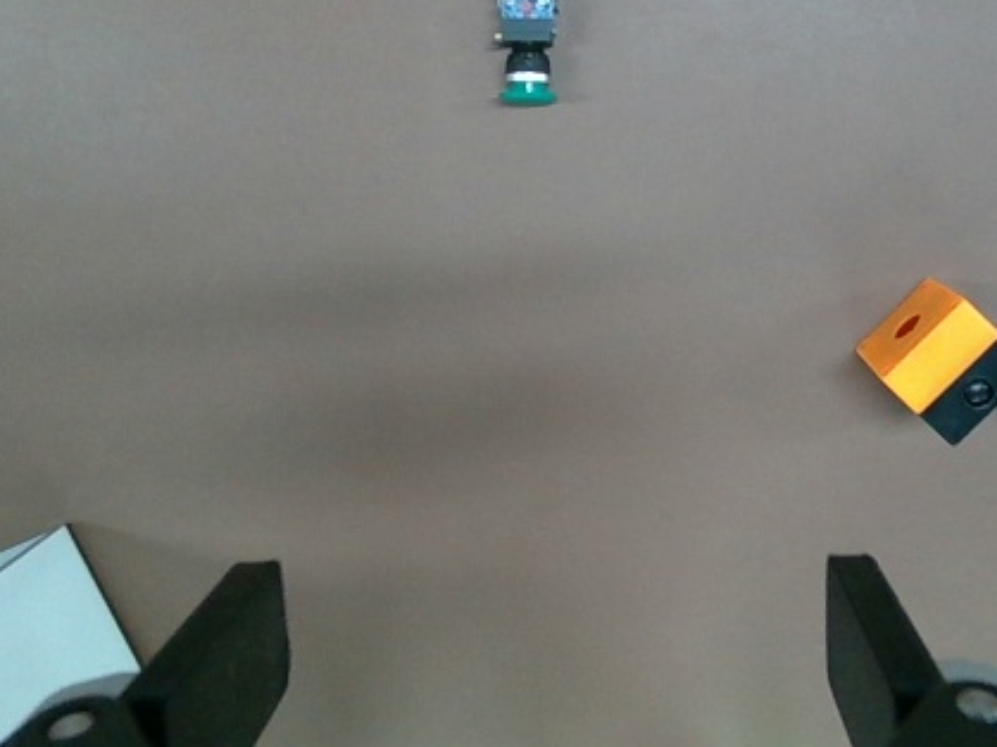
Estimate the orange block's real width, not how big it looks in the image. Answer: I'd estimate 69 mm.
